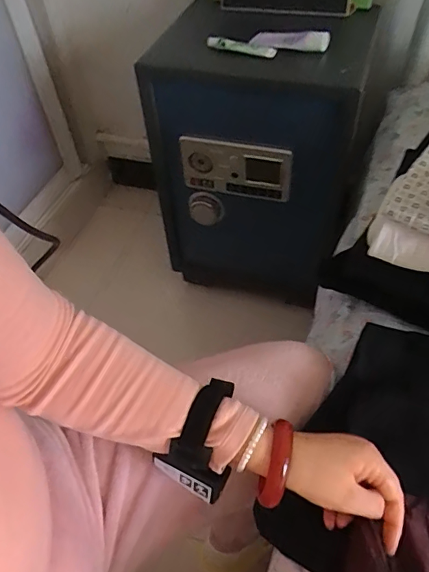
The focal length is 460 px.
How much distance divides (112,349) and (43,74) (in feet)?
3.175

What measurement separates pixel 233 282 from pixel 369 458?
73.0 cm

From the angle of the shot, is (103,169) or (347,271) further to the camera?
(103,169)

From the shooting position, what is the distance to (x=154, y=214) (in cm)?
147.4

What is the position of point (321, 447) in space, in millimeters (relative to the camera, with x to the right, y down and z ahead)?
(87, 131, 373)

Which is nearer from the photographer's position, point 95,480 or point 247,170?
point 95,480

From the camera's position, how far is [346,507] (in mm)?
360

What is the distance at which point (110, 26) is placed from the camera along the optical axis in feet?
3.589

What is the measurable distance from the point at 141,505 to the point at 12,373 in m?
0.214

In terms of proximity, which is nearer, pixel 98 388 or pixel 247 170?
pixel 98 388

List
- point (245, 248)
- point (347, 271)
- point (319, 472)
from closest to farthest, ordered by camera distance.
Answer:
point (319, 472) < point (347, 271) < point (245, 248)

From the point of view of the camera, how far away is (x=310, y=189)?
46.31 inches

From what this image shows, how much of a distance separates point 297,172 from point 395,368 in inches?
29.66

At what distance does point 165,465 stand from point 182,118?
0.643 metres

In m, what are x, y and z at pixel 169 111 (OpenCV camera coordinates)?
(-0.083, -0.323, 0.857)

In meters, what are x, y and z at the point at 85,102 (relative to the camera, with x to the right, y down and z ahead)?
(-0.351, -0.500, 1.262)

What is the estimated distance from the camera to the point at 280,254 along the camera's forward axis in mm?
959

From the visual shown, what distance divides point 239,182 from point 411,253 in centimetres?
43.8

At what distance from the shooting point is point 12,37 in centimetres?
102.4

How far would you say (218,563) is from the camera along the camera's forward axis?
81.1 cm

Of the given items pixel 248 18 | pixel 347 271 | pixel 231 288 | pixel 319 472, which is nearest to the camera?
pixel 319 472

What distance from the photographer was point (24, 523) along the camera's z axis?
1.127ft

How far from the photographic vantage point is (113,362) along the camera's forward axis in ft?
1.305
